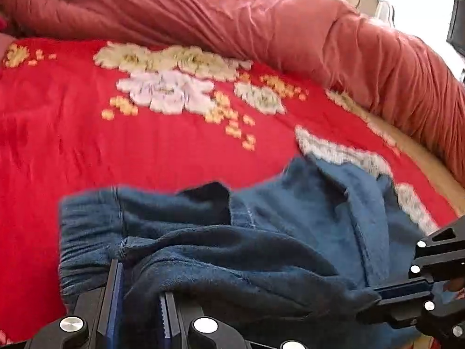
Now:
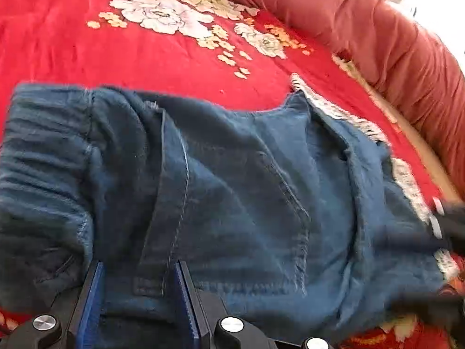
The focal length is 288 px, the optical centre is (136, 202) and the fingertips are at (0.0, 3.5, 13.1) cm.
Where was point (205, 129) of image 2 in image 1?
[221, 210]
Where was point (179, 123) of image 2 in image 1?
[200, 210]
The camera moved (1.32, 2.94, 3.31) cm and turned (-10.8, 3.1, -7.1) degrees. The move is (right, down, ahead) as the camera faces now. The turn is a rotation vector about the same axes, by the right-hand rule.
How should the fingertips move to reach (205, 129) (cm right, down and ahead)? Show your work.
Match in image 1: (221, 210)
Lens distortion: too large to triangulate
Estimated depth ≈ 17.0 cm
Right of the camera ≈ 4.3 cm
Down from the camera ≈ -4.5 cm
From the fingertips = (right, down, depth) - fingertips = (4.3, -4.5, 17.0) - (0.0, 3.5, 13.1) = (4.3, -8.0, 3.9) cm
Between the fingers? no
